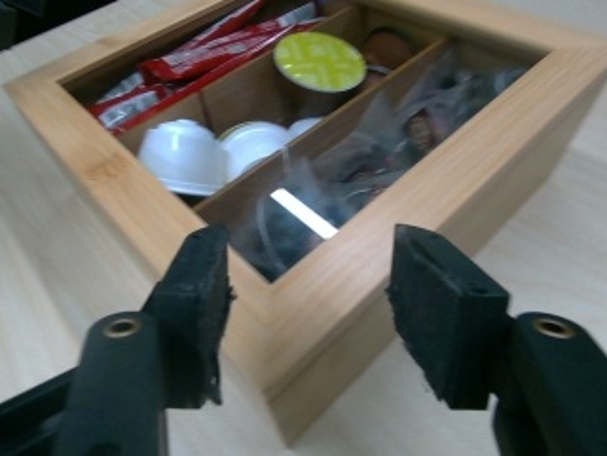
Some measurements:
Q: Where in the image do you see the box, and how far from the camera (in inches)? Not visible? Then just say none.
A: (480, 162), 6 in
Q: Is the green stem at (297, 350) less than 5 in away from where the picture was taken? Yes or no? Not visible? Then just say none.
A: none
